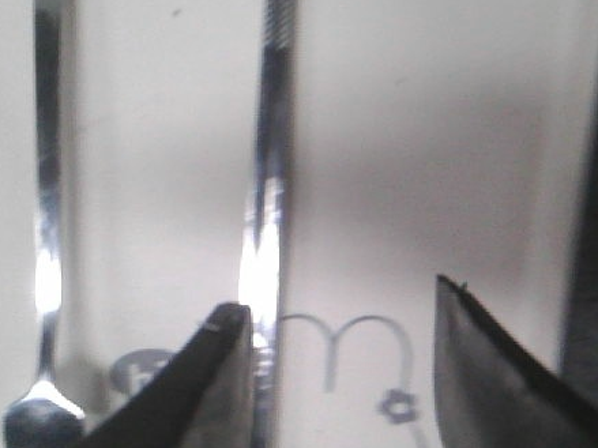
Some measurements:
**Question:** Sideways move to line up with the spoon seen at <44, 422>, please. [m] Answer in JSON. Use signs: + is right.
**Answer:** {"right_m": -0.083}

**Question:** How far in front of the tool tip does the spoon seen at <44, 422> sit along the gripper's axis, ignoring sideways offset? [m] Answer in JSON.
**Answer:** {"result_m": 0.051}

